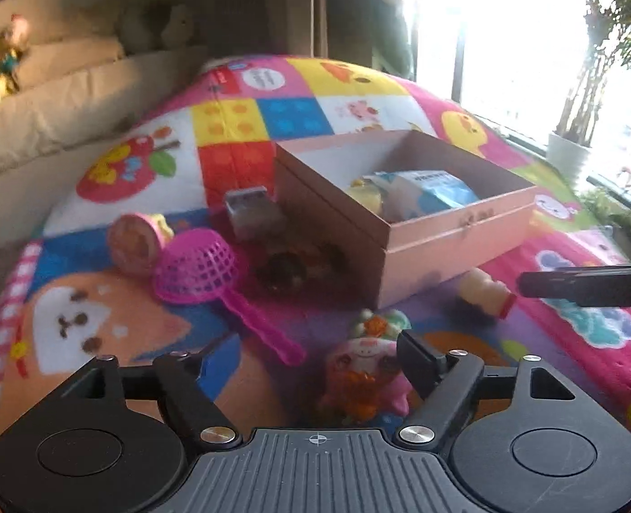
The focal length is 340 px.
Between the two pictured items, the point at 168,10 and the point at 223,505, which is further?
the point at 168,10

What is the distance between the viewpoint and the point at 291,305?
0.242 metres

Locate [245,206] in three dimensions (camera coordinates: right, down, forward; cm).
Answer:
(-7.1, -5.1, 33.6)

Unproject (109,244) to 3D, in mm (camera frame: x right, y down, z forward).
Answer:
(-176, -10, 252)

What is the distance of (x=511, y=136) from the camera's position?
2026 mm

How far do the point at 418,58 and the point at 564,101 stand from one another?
189.4 cm

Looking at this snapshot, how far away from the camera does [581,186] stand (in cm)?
138.3

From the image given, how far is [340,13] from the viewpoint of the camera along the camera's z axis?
2.981 ft

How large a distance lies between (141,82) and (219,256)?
3.425ft

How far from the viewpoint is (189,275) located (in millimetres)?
239

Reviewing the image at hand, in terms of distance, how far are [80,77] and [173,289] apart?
3.678ft

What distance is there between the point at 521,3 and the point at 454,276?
2479 mm

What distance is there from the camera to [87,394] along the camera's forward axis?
0.245 ft

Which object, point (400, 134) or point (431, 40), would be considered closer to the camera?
point (400, 134)

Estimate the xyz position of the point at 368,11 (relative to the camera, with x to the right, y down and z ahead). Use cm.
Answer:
(19.2, -89.4, 98.7)

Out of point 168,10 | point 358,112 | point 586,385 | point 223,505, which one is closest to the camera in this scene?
point 223,505

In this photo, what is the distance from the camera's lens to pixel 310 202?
293 millimetres

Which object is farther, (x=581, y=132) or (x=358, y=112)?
(x=581, y=132)

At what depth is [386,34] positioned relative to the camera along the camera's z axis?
128.3 cm

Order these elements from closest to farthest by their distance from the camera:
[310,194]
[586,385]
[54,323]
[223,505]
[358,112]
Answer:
[223,505] < [586,385] < [54,323] < [310,194] < [358,112]

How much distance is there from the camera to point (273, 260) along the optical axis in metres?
0.240

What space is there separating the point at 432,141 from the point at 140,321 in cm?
37.0

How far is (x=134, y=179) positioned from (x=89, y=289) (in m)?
0.158
